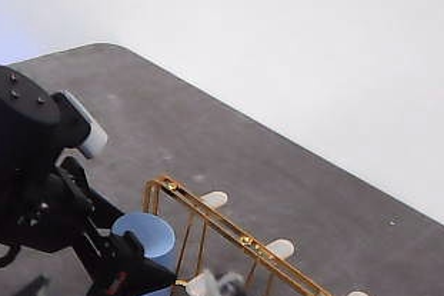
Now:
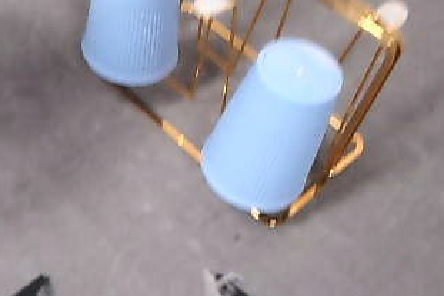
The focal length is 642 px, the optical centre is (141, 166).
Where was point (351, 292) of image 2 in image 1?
out of view
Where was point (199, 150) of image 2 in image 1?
out of view
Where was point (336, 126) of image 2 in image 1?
out of view
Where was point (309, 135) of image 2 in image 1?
out of view
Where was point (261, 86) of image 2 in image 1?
out of view
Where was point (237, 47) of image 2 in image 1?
out of view
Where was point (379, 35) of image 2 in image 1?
out of view
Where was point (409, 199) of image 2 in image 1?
out of view
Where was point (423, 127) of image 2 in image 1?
out of view
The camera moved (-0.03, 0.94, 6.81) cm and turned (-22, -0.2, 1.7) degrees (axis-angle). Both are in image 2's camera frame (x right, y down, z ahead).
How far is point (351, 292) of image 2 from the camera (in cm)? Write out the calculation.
Match in image 1: out of view, so can't triangulate
Depth by eye ≈ 48.6 cm
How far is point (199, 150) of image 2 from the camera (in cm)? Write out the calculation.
Match in image 1: out of view, so can't triangulate
Depth by eye ≈ 54.3 cm
